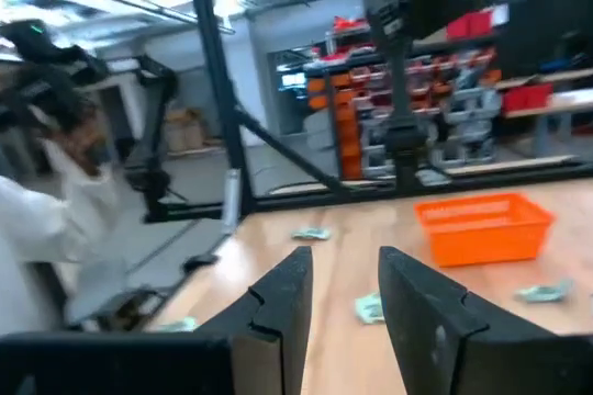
Does dragging the paper at (543,294) leftward take it away from the middle of the image?
Answer: No
Suppose the orange bin at (484,229) and a cup placed at the exact middle of the image trade positions. Which way does the cup travel, left or right?
Answer: Right
Where should a robot be, left or right of the paper at (543,294), to pull it away from the side edge of the picture it's nearest?
Answer: Left
Which side edge of the image is the orange bin at (484,229) close to, right or left?
Answer: Right
